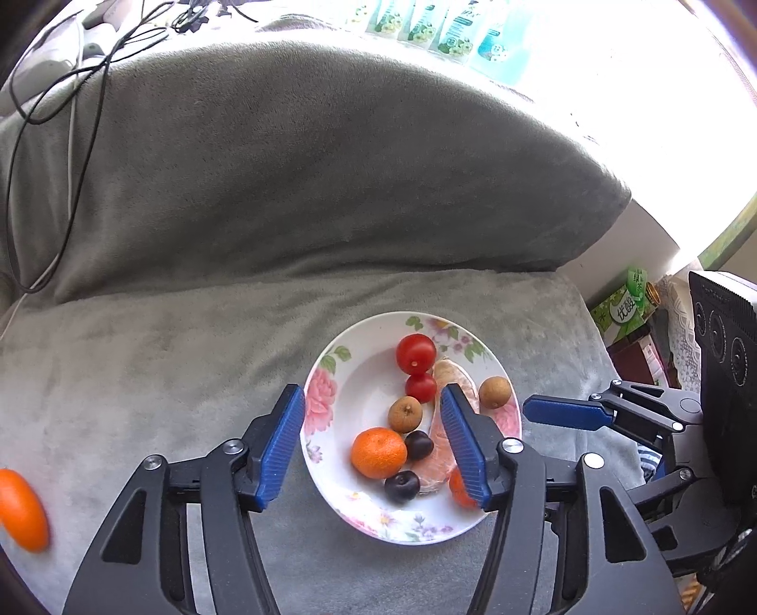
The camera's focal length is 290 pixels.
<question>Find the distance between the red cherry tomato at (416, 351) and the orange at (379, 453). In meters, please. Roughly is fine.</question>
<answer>About 0.08 m.</answer>
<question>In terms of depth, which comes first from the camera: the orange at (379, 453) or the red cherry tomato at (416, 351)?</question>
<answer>The orange.</answer>
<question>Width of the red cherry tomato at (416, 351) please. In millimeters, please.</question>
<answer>About 30 mm.</answer>
